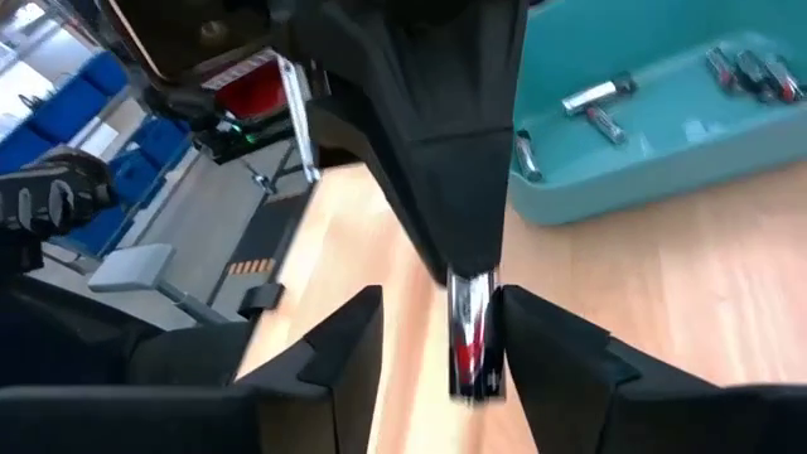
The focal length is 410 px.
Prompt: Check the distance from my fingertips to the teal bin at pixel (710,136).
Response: Around 17.5 cm

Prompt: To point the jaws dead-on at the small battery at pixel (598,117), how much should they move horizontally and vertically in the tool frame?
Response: Right by 13.1 cm, up by 2.8 cm

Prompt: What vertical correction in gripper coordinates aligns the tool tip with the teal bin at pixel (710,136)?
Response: Up by 2.9 cm

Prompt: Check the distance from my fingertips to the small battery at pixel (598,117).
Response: Around 25.3 cm

